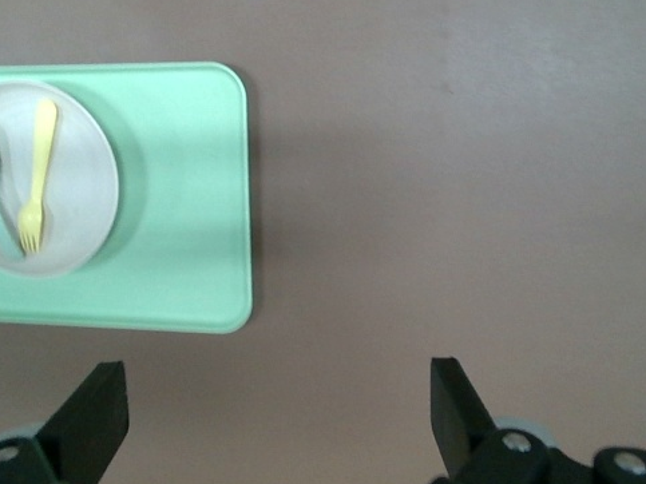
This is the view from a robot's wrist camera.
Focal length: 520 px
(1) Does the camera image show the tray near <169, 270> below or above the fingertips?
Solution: above
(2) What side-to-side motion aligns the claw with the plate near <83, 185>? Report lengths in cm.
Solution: left by 21.8
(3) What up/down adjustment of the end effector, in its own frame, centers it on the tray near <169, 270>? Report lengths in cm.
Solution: down by 7.3
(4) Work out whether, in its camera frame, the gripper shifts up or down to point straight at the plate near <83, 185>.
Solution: up
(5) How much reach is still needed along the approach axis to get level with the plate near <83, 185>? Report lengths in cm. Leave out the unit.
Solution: 36.2
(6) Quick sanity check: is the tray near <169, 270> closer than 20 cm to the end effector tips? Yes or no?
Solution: no
